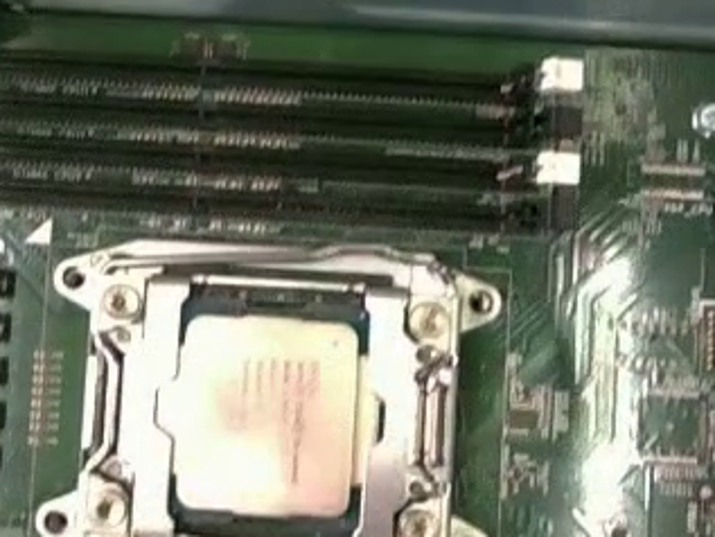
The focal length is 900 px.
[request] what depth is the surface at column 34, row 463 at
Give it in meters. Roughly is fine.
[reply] The camera sees the surface at column 34, row 463 at a depth of 0.20 m.
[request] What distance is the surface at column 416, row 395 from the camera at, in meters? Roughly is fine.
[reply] The surface at column 416, row 395 is at a depth of 0.20 m.
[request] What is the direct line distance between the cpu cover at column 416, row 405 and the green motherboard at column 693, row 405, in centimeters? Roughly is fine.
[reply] The actual distance between the cpu cover at column 416, row 405 and the green motherboard at column 693, row 405 is close to 7 cm.
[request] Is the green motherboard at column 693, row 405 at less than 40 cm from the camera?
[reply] Yes
